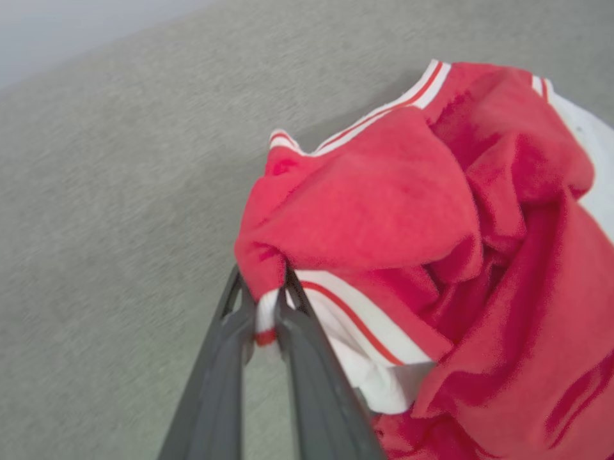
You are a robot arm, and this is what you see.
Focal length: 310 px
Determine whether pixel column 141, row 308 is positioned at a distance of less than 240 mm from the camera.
yep

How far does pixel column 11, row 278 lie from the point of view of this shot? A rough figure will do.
I'd estimate 17 cm.

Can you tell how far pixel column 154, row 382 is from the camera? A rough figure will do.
Roughly 16 cm from the viewpoint.

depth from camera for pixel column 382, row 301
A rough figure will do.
It's about 13 cm away.

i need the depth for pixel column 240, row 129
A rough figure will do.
Roughly 20 cm.

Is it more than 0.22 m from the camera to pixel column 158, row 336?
nope

